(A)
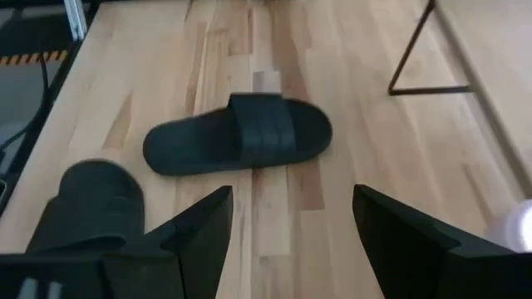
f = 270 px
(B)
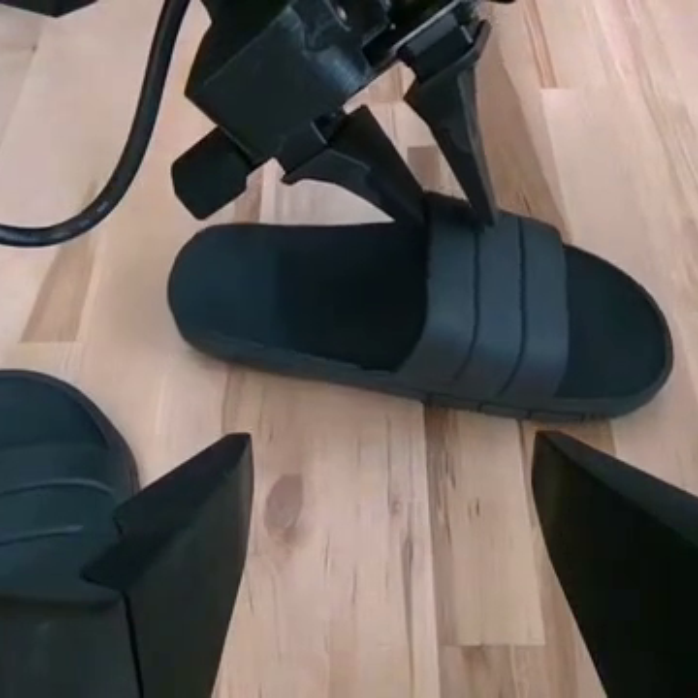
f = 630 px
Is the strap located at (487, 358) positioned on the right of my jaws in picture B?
yep
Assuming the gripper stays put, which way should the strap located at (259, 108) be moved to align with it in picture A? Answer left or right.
right
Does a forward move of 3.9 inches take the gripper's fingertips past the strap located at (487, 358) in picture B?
nope
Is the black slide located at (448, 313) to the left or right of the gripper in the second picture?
right
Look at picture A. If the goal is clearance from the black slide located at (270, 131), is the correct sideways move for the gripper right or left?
right
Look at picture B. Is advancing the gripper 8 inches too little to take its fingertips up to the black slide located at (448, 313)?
nope
